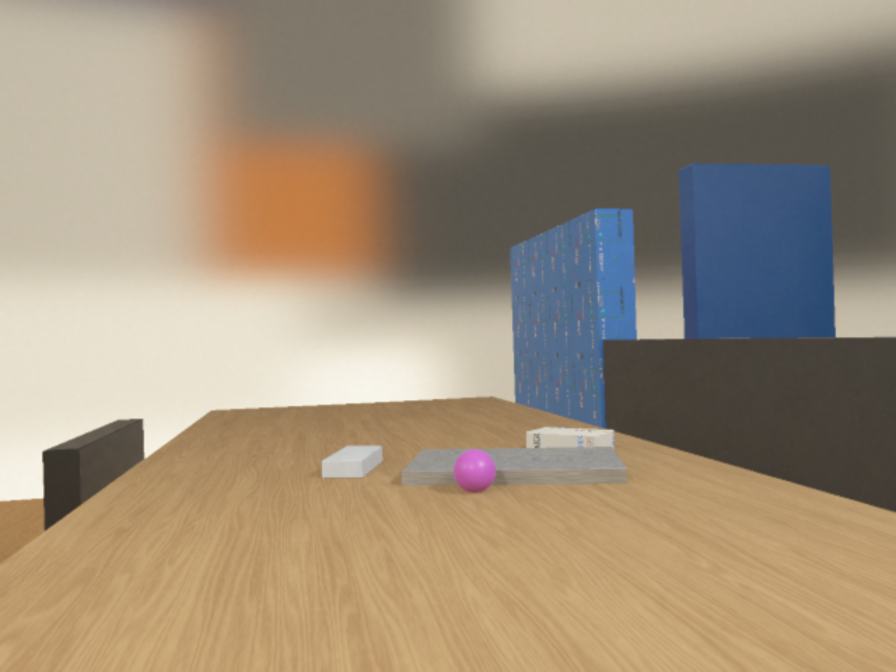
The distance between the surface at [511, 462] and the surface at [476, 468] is 9.6 centimeters.
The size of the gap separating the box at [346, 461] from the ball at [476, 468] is 12.7 centimeters.
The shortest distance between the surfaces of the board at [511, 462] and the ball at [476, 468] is 1.3 centimeters.
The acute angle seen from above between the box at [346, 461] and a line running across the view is 83 deg.
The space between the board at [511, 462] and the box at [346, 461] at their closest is 5.0 centimeters.
